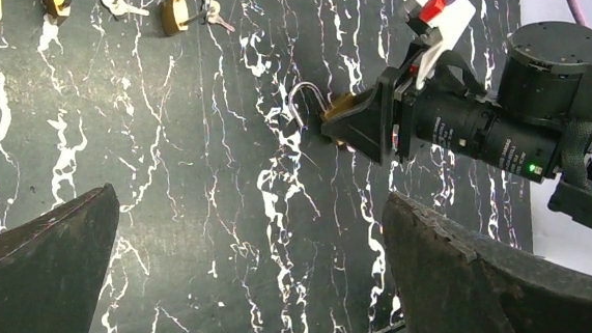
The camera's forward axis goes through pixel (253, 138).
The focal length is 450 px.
Where in 3D space is the brass padlock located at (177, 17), relative to the camera? Use the camera axes x right, y down, z forward and give the answer in cm.
Answer: [-6.2, -9.9, 36.6]
Could you estimate how far the small key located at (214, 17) is from the gripper's fingertips in each direction? Please give signed x, y, z in cm, where the axes are x right, y down, z forward.
Answer: [-3.3, -12.9, 26.2]
